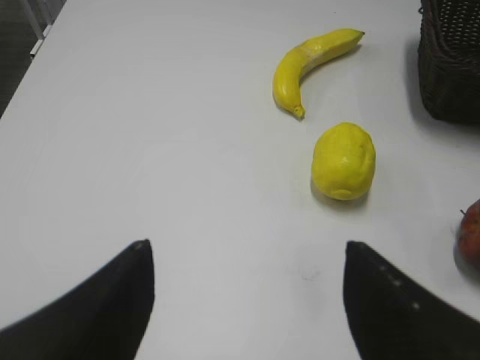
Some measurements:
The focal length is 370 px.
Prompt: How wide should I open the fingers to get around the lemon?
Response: 56 mm.

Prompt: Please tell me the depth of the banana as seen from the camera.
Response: 477 mm.

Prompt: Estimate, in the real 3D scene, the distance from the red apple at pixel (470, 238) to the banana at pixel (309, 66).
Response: 276 mm.

